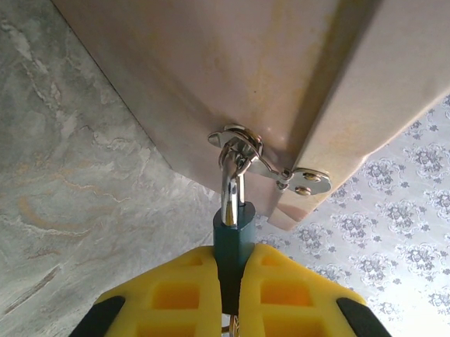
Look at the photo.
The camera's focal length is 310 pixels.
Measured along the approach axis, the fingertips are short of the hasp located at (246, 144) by 0.6 centimeters.
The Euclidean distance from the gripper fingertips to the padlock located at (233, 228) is 2.2 centimeters.
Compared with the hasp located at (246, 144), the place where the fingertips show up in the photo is lower.
